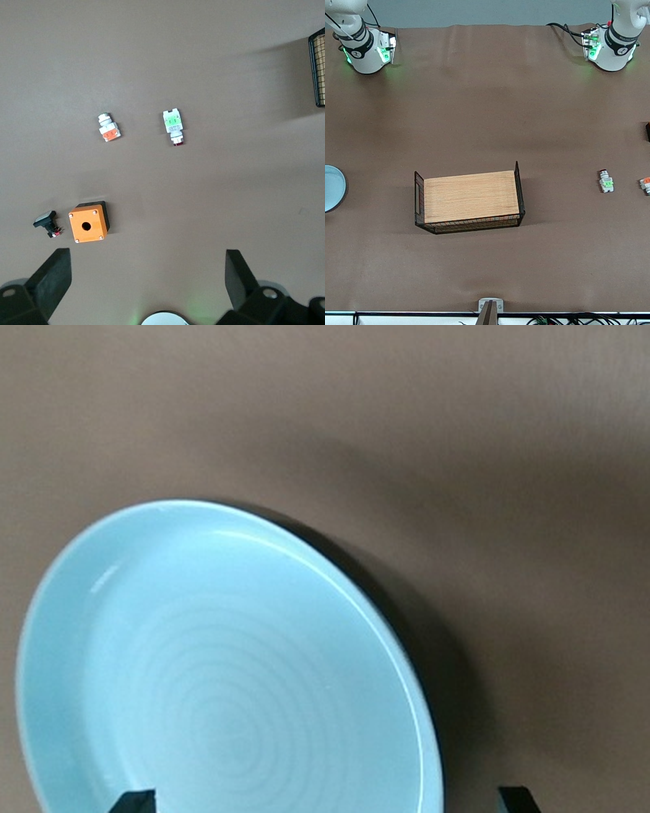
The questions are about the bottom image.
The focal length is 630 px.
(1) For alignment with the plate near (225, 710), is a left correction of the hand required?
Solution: Yes.
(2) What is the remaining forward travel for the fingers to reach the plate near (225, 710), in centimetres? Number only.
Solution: 7.8
